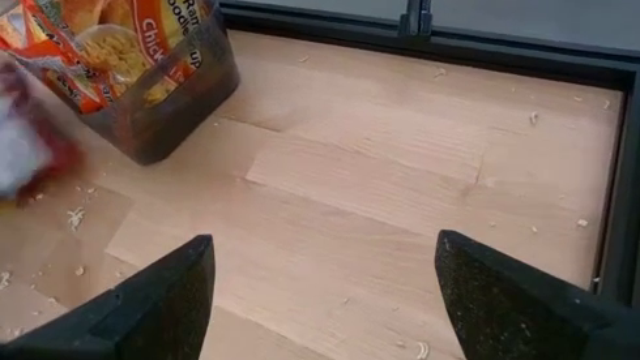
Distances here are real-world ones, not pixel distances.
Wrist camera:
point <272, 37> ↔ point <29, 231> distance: 27.7 centimeters.
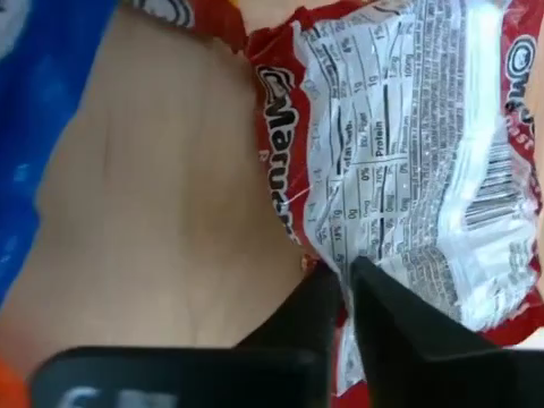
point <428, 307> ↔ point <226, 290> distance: 7.2 centimeters.
